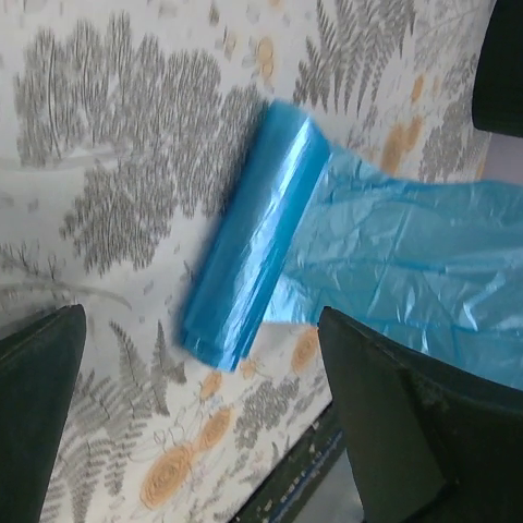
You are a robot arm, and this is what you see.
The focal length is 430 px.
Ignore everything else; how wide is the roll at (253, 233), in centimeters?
Roughly 3.7 centimeters.
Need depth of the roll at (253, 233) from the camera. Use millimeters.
Roughly 199 millimeters.
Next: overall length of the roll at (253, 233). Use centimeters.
Roughly 12.7 centimeters.
